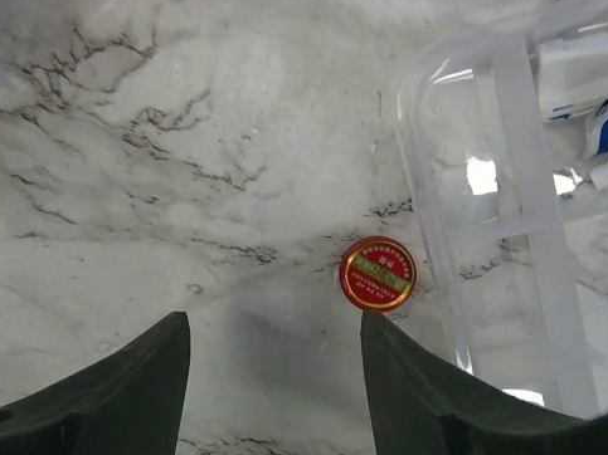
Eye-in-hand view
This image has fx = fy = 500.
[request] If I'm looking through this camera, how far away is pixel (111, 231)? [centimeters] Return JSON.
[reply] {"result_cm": 18.0}
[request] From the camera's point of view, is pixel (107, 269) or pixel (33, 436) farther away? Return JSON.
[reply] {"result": "pixel (107, 269)"}
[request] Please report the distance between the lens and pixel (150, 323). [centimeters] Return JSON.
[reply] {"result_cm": 18.3}
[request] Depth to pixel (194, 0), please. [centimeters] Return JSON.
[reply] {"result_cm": 16.9}
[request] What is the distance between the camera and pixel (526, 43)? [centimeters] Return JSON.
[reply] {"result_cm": 16.1}
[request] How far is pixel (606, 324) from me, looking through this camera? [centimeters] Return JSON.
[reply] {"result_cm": 16.8}
